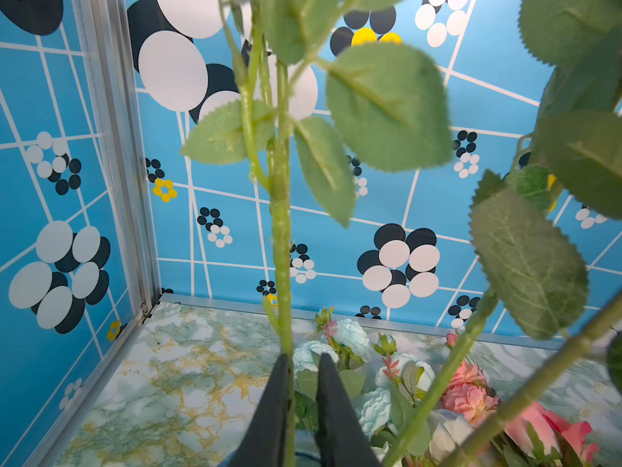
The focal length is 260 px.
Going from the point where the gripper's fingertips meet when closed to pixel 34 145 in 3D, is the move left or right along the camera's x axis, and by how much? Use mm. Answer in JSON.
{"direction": "left", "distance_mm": 283}

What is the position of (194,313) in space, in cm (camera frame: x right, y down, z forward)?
(-20.9, 13.3, 46.6)

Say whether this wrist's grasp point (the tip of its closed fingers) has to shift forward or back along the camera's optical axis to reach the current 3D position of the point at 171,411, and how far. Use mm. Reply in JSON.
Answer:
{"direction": "forward", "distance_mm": 240}

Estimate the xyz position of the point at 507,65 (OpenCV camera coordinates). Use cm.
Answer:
(26.5, -21.3, 35.4)

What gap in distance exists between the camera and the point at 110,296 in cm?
40.9

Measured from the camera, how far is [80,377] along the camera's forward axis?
371 mm

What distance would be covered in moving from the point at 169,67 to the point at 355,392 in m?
0.48

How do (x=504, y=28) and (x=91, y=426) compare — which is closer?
(x=91, y=426)

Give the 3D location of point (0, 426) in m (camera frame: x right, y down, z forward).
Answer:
(-0.323, 0.188, 0.267)

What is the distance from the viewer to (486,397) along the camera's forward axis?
373mm

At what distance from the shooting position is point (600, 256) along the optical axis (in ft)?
1.67

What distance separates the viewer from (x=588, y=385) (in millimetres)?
483

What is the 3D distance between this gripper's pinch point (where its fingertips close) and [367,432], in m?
0.30

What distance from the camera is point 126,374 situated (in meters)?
0.36

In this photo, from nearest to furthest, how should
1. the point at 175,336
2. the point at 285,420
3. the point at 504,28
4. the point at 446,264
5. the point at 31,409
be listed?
the point at 285,420
the point at 31,409
the point at 504,28
the point at 175,336
the point at 446,264

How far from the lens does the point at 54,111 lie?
0.877ft

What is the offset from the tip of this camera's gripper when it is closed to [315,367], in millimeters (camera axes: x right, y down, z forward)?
(10, 124, 266)

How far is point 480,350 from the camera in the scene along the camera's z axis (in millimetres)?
511

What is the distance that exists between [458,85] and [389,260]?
282 mm

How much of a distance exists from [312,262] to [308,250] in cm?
2.6

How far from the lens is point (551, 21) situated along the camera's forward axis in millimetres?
108

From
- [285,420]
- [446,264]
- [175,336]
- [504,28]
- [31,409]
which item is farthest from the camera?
[446,264]

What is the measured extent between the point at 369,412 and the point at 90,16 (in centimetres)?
55.5

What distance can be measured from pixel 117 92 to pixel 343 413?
1.408ft

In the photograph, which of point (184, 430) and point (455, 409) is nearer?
point (184, 430)

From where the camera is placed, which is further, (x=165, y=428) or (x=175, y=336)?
(x=175, y=336)

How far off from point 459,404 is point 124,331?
52.7 centimetres
